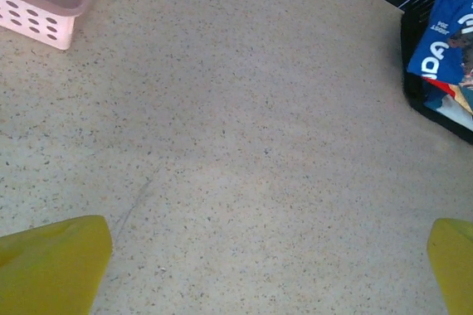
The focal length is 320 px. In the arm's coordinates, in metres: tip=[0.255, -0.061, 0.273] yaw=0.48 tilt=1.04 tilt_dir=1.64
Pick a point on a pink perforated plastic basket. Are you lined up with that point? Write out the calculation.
Pink perforated plastic basket: at (35, 16)
Where the gripper would land, going straight down: (109, 253)
Error right in the picture: about -0.105 m
Error up in the picture: about 0.186 m
Picture right, in the arm's axes = (cos(yaw), sin(yaw)) = (cos(0.48), sin(0.48)) = (0.887, 0.462)
Picture up, in the arm's axes = (-sin(yaw), cos(yaw)) = (-0.462, 0.887)
Move = error right * picture right + error up * picture up = -0.105 * (0.887, 0.462) + 0.186 * (-0.462, 0.887) = (-0.179, 0.116) m
Goal = tip + move = (0.255, -0.061) + (-0.179, 0.116) = (0.076, 0.055) m
Length of the move = sqrt((-0.179)^2 + 0.116^2) = 0.213 m
Lined up (within 0.02 m)? 0.213 >= 0.02, so no
